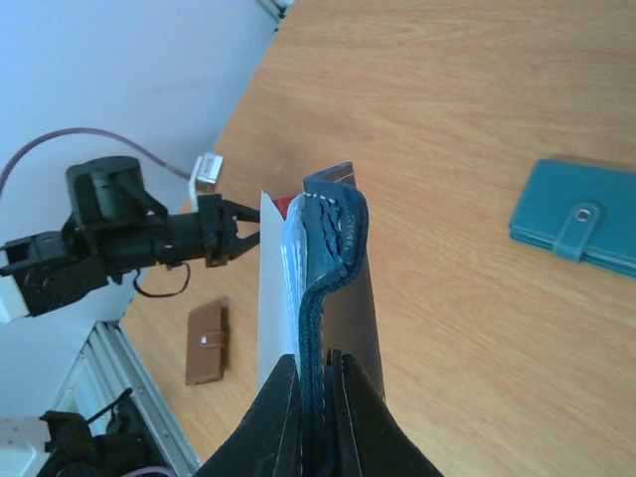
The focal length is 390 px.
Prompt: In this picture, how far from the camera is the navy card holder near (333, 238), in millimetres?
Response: ~79 millimetres.

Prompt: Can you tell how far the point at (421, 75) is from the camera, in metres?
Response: ~0.482 metres.

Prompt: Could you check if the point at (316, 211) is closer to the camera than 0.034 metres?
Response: No.

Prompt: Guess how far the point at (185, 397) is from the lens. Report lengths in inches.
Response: ~21.9 inches.

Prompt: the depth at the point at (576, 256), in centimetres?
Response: ~30.4 centimetres.

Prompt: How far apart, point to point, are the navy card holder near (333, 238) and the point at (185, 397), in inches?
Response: ~22.2 inches.

